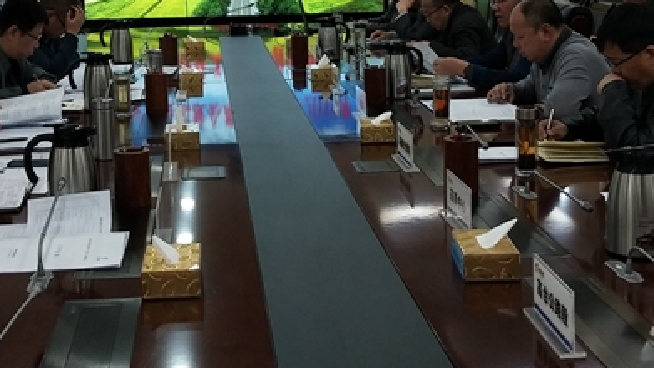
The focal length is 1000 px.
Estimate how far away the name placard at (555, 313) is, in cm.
172.3
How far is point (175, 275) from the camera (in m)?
2.02
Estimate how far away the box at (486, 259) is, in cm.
210.7
